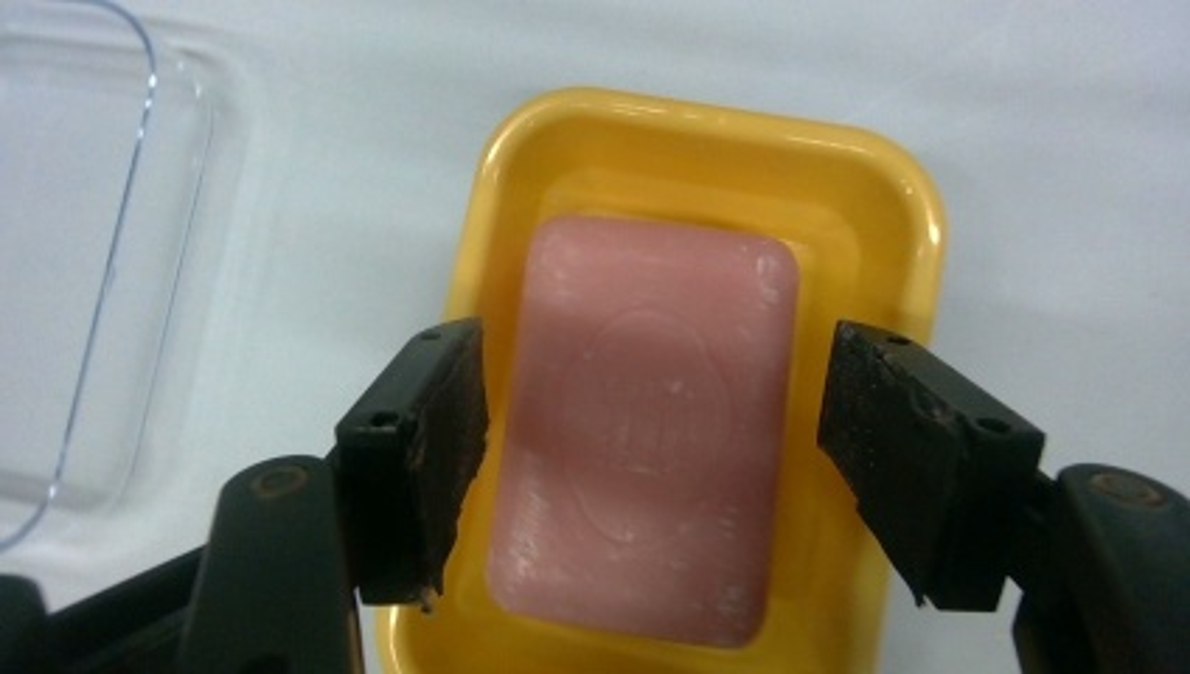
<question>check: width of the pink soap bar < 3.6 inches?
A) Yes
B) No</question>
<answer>A)</answer>
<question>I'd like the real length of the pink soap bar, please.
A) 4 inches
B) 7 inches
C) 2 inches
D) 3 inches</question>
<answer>D)</answer>
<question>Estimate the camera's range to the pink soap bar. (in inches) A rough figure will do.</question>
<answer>4 inches</answer>
